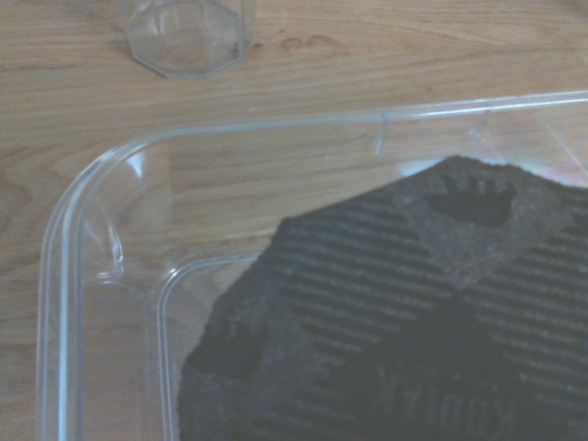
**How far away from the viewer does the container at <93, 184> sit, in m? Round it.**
0.17 meters.

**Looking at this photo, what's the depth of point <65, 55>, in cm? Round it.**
About 29 centimeters from the camera.

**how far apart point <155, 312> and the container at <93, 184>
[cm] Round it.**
It comes to 7 centimeters.

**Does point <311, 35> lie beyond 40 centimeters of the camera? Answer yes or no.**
no

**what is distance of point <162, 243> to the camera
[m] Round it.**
I'd say 0.24 meters.

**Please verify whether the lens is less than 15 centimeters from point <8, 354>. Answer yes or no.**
no

